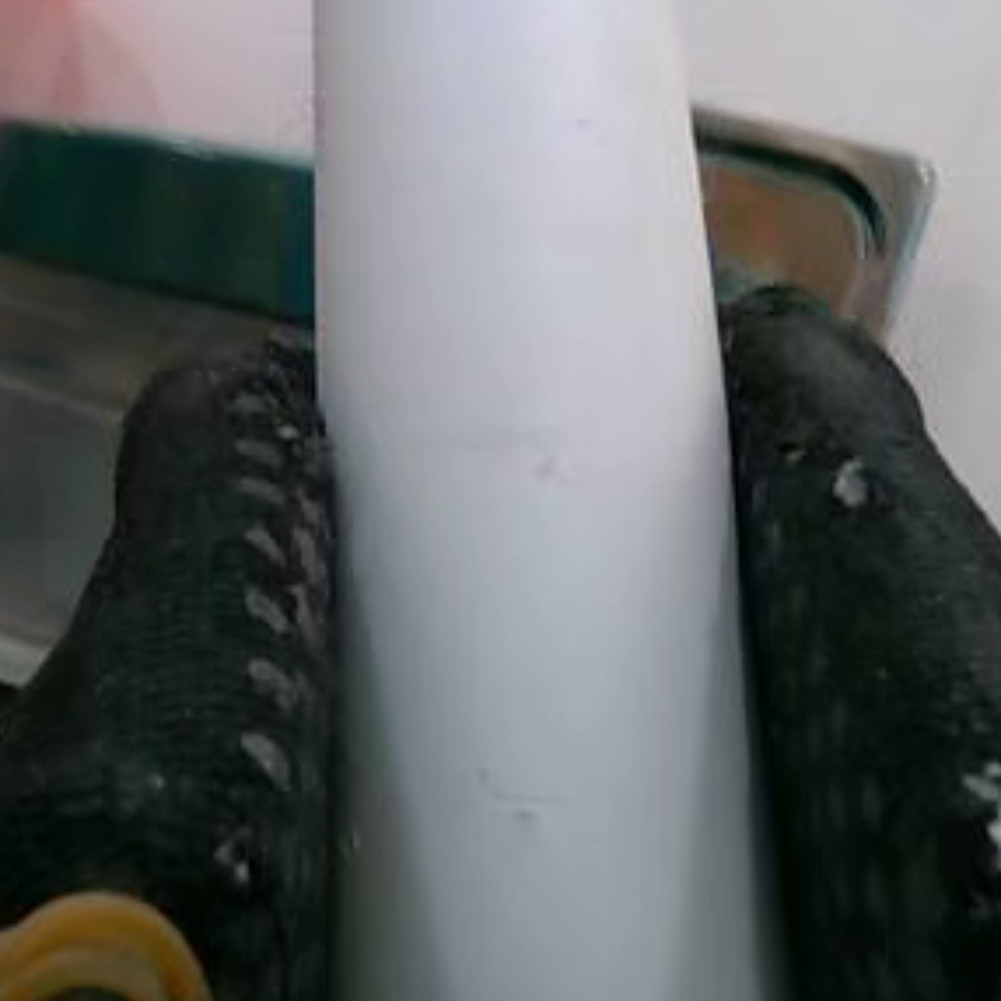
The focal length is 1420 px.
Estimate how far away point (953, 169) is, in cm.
66.2
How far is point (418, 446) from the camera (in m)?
0.079
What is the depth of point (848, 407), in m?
0.075
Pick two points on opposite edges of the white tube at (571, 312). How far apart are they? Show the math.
True span ~ 2.3 cm
Edges: (323, 319), (711, 309)
Apparent span = sqrt((711 - 323)**2 + (319 - 309)**2) = 388 px
